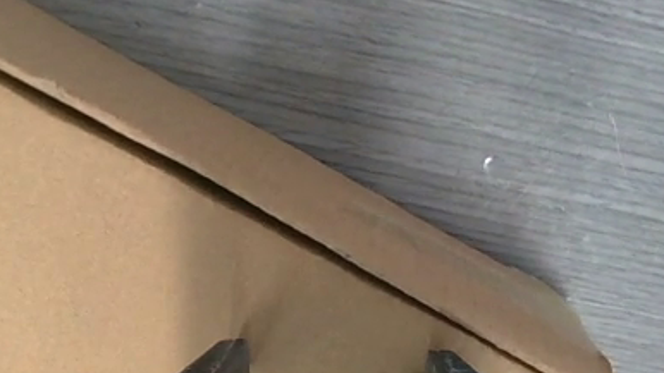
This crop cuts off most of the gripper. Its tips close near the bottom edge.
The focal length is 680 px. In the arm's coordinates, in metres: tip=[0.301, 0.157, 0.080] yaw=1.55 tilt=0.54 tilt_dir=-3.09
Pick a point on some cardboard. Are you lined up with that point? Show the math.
Cardboard: at (35, 226)
Where the gripper would land: (332, 357)
Gap right in the picture ≈ -0.065 m
Gap up in the picture ≈ 0.029 m
Picture right, in the arm's axes = (cos(yaw), sin(yaw)) = (cos(1.55), sin(1.55)) = (0.021, 1.000)
Picture up, in the arm's axes = (-sin(yaw), cos(yaw)) = (-1.000, 0.021)
Move = gap right · picture right + gap up · picture up = -0.065 · (0.021, 1.000) + 0.029 · (-1.000, 0.021) = (-0.030, -0.064) m
Target = tip + move = (0.301, 0.157) + (-0.030, -0.064) = (0.271, 0.093) m
Distance to move = √((-0.030)² + (-0.064)²) = 0.071 m
Lined up (within 0.02 m)? 0.071 ≥ 0.02, so no
